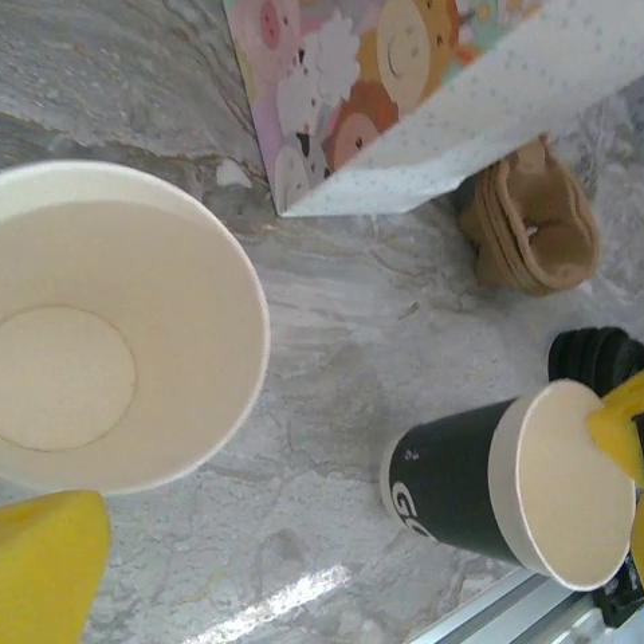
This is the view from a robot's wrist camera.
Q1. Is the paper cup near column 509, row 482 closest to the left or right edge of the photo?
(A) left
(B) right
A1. B

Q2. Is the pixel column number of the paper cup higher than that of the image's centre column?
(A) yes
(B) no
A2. A

